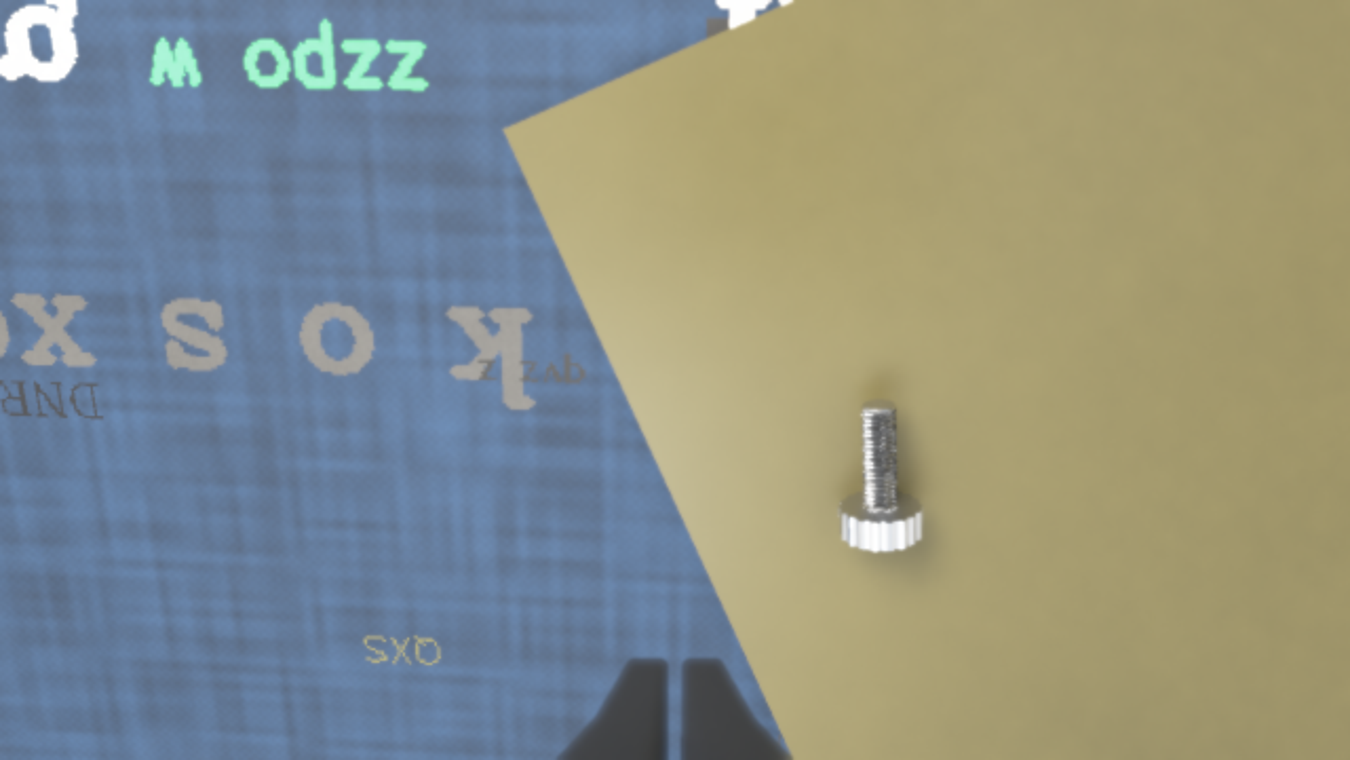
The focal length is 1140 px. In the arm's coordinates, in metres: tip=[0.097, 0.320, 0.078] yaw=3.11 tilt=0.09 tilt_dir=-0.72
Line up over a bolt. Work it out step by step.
Bolt: at (878, 497)
Going straight down, the gripper lands at: (724, 312)
Error right in the picture ~ 0.028 m
Error up in the picture ~ -0.030 m
Picture right, in the arm's axes = (cos(yaw), sin(yaw)) = (cos(3.11), sin(3.11)) = (-1.000, 0.032)
Picture up, in the arm's axes = (-sin(yaw), cos(yaw)) = (-0.032, -1.000)
Move = error right * picture right + error up * picture up = 0.028 * (-1.000, 0.032) + (-0.030) * (-0.032, -1.000) = (-0.027, 0.031) m
Target = tip + move = (0.097, 0.320) + (-0.027, 0.031) = (0.070, 0.351) m
Length of the move = sqrt((-0.027)**2 + 0.031**2) = 0.041 m
Lined up to begin with (within 0.02 m)? 0.041 >= 0.02, so no
